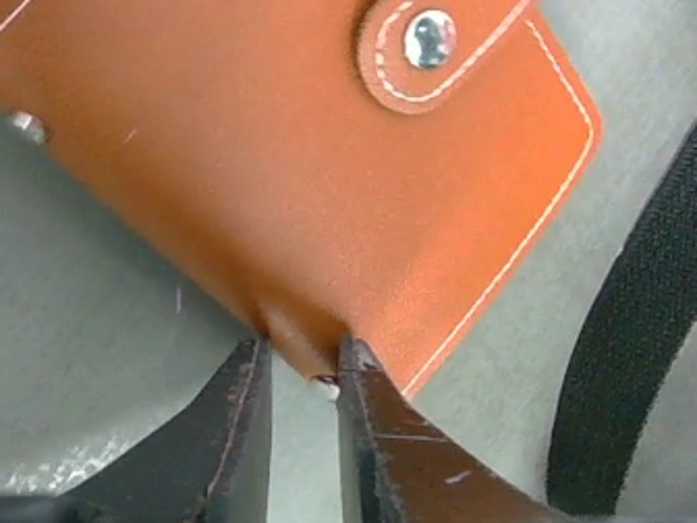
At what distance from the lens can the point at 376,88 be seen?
0.443 feet

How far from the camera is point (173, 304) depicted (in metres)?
0.146

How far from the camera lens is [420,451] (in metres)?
0.094

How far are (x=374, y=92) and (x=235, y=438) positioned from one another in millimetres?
65

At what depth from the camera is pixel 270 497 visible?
0.549 ft

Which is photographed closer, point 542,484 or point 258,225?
point 258,225

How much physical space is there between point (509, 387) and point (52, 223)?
0.113m

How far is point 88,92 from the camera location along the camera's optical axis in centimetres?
11.4

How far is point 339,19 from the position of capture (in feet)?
0.429

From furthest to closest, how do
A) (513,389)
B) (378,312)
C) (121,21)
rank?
(513,389)
(378,312)
(121,21)

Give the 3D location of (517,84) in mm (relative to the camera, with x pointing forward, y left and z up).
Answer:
(155, -32, 34)

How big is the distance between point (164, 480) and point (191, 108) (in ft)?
0.197

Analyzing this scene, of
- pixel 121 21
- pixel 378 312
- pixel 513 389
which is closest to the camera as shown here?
pixel 121 21

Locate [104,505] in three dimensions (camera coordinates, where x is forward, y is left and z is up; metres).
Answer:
(0.075, 0.023, -0.023)

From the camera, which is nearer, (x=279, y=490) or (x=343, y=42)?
(x=343, y=42)

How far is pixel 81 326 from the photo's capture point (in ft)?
0.453

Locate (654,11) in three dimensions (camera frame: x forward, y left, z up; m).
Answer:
(0.189, -0.070, 0.057)

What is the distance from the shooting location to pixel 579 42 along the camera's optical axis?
18.0cm

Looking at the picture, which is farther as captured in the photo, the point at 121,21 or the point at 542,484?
the point at 542,484

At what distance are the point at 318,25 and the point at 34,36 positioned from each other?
44 mm

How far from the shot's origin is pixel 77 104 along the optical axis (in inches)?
4.50

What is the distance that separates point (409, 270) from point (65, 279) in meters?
0.062

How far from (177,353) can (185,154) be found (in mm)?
42
